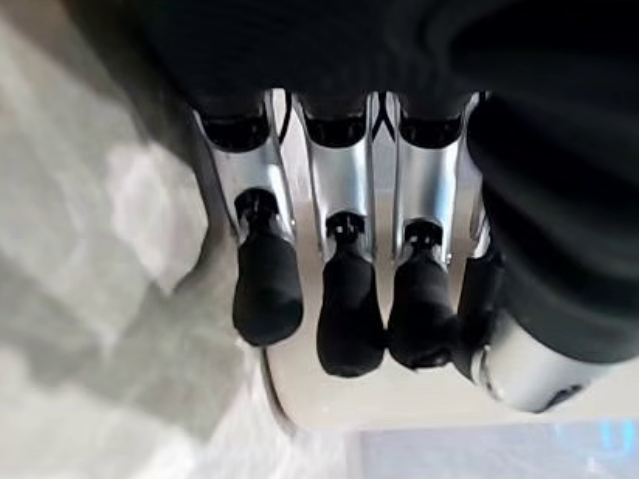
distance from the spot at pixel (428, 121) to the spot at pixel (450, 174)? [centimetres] Roughly 2.0 centimetres
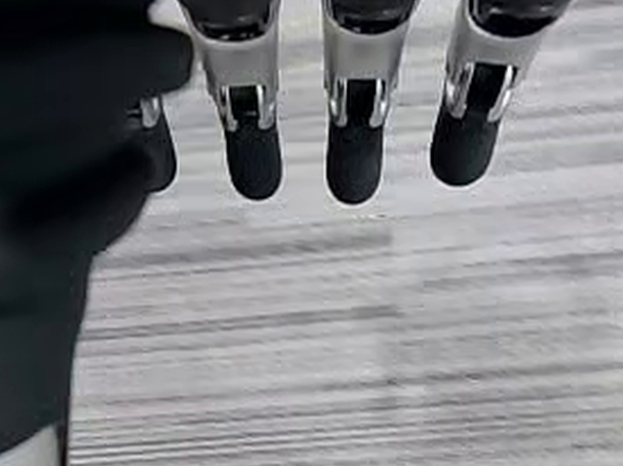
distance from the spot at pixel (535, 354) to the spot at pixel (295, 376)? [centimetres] Roughly 20.1 centimetres
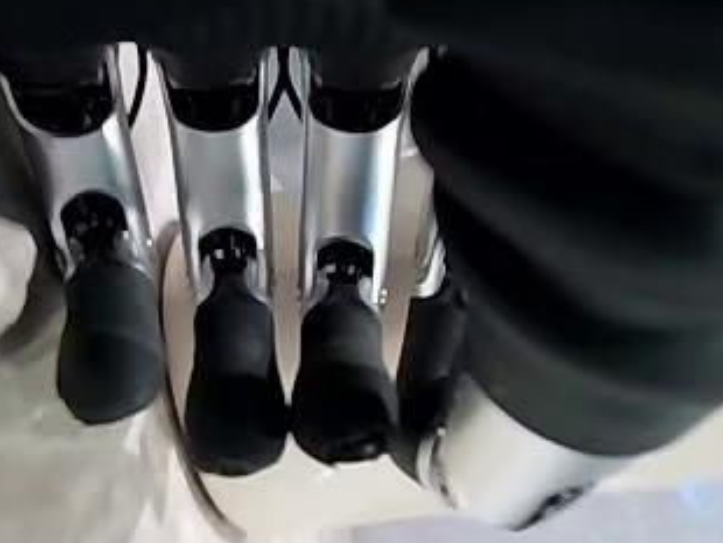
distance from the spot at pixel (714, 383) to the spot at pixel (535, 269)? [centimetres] Roughly 2.0 centimetres
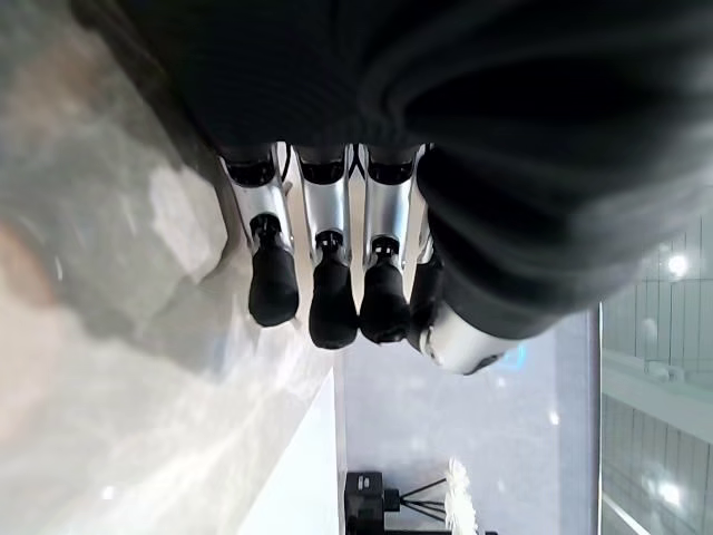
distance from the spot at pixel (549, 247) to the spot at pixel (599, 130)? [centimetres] Roughly 2.1 centimetres
